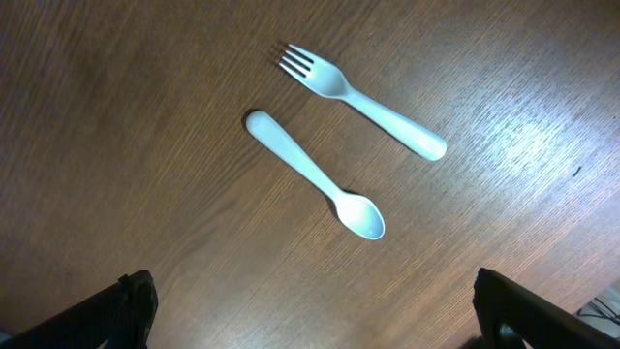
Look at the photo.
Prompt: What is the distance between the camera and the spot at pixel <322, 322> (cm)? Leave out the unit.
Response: 34.6

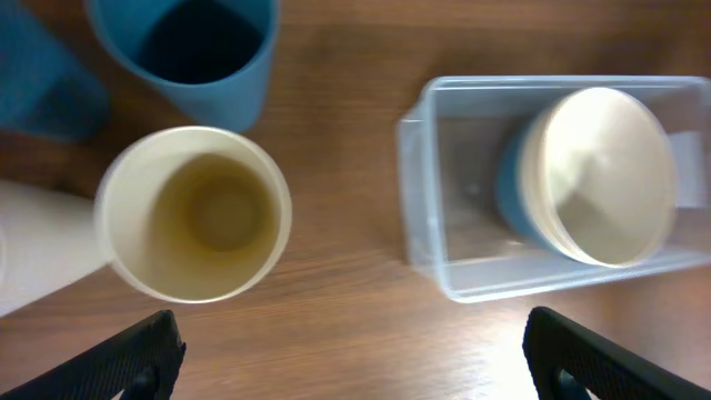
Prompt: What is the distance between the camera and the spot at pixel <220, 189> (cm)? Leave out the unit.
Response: 33.4

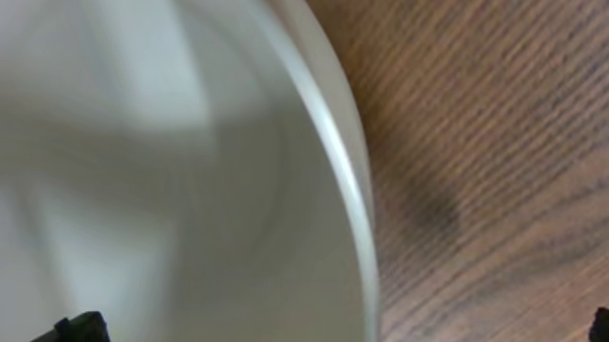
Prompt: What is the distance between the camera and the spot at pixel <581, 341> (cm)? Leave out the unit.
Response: 13.5

